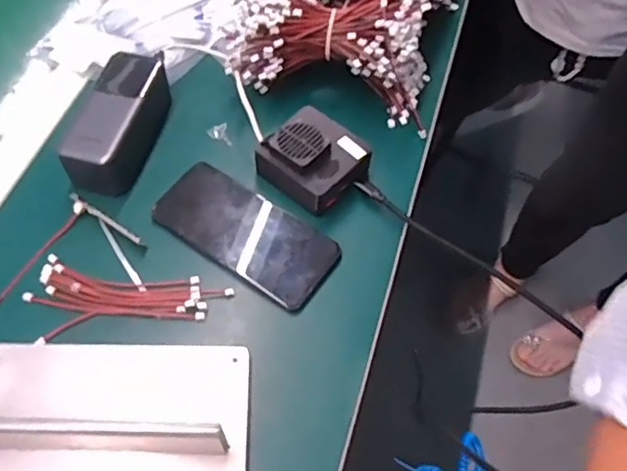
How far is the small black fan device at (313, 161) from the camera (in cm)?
48.4
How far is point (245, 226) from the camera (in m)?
0.463
